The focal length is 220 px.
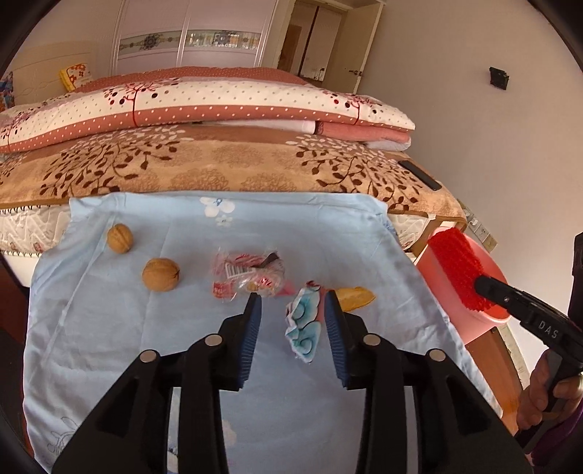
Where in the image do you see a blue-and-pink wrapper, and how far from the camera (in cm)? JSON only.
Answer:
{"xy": [304, 328], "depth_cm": 17.0}

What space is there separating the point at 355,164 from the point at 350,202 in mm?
175

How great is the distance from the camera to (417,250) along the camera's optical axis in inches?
25.56

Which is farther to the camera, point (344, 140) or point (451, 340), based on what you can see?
point (344, 140)

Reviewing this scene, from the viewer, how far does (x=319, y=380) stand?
0.168 m

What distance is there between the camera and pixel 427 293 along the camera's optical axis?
0.260 m

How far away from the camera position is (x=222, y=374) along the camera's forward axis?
64mm

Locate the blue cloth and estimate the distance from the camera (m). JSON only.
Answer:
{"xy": [109, 328], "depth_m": 0.144}

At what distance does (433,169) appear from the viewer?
1382 mm

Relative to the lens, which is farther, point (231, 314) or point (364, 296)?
point (364, 296)

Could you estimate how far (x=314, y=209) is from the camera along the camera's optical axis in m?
0.335

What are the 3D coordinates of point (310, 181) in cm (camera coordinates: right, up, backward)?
(3.4, 11.2, -41.7)

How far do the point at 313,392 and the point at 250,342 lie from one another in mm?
115

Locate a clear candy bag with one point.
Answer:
[251, 275]

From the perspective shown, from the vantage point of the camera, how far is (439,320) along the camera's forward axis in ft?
0.751

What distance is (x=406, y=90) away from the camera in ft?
4.834

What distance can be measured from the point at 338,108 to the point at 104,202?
0.577 metres

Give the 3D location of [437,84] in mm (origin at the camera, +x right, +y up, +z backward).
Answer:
(1131, 1213, -1150)

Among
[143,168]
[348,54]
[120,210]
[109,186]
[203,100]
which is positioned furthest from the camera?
[348,54]

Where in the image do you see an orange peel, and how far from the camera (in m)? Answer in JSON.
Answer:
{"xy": [355, 297], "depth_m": 0.229}

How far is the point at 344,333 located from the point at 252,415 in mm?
121
